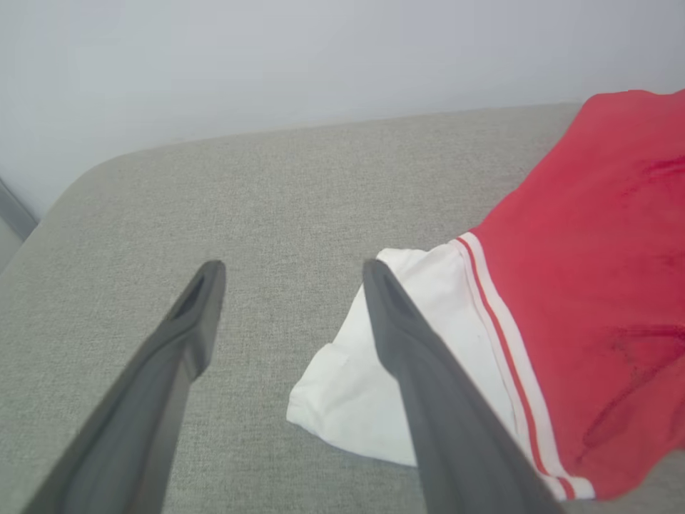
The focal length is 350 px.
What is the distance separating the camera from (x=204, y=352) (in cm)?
8.1

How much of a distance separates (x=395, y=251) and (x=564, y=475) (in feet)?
0.51

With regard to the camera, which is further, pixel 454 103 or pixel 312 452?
pixel 454 103

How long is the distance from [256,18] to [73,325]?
1.563 ft

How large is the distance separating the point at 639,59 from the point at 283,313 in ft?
2.40

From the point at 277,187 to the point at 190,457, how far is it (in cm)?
23.5

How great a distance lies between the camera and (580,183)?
29.2 centimetres

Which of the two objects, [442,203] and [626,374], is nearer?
[626,374]

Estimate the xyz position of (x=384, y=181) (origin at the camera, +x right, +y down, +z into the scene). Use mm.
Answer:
(38, -71, 331)

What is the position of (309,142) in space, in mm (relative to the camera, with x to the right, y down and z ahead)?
(-39, -132, 397)

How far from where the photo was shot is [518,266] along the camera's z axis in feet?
0.80

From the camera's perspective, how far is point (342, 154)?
1.220 feet

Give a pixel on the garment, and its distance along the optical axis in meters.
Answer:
(622,250), 0.240 meters

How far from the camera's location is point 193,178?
361 millimetres

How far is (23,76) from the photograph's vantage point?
19.46 inches

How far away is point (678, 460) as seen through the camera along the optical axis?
185 mm

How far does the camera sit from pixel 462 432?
2.46 inches

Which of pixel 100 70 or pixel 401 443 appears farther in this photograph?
pixel 100 70
